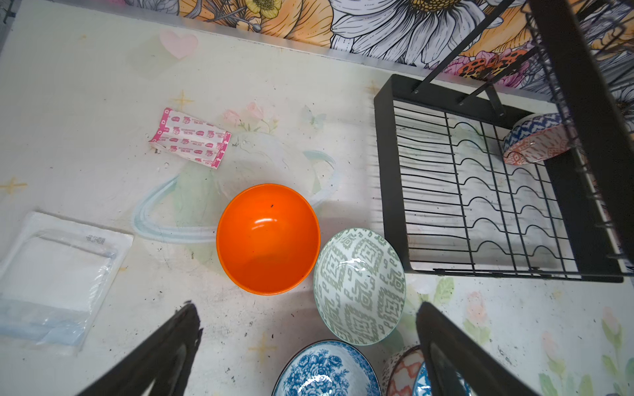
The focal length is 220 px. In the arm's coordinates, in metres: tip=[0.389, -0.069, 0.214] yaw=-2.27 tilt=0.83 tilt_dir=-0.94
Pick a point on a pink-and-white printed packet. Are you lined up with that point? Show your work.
Pink-and-white printed packet: pixel (196, 141)
Going straight down, the gripper lands at: (270, 292)
Error right in the image ≈ -0.105 m
Error up in the image ≈ 0.179 m
Image right, in the arm's axes = (cos(yaw), sin(yaw)) = (cos(-2.27), sin(-2.27)) = (-0.644, -0.765)
Image up, in the arm's axes = (-sin(yaw), cos(yaw)) = (0.765, -0.644)
Move = error right × image right + error up × image up = -0.105 × (-0.644, -0.765) + 0.179 × (0.765, -0.644) = (0.205, -0.035) m
New position = tip + move = (0.389, -0.069) + (0.205, -0.035) = (0.594, -0.104) m
Distance to move = √(0.205² + (-0.035)²) = 0.208 m
Lined up (within 0.02 m)? 0.208 ≥ 0.02, so no
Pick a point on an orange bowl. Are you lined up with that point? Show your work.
Orange bowl: pixel (267, 234)
Going straight down, the gripper lands at: (270, 292)
Error right in the image ≈ -0.002 m
Error up in the image ≈ 0.063 m
Image right, in the arm's axes = (cos(yaw), sin(yaw)) = (cos(-2.27), sin(-2.27)) = (-0.644, -0.765)
Image up, in the arm's axes = (-sin(yaw), cos(yaw)) = (0.765, -0.644)
Move = error right × image right + error up × image up = -0.002 × (-0.644, -0.765) + 0.063 × (0.765, -0.644) = (0.049, -0.039) m
New position = tip + move = (0.389, -0.069) + (0.049, -0.039) = (0.438, -0.108) m
Distance to move = √(0.049² + (-0.039)²) = 0.063 m
Lined up (within 0.02 m)? 0.063 ≥ 0.02, so no
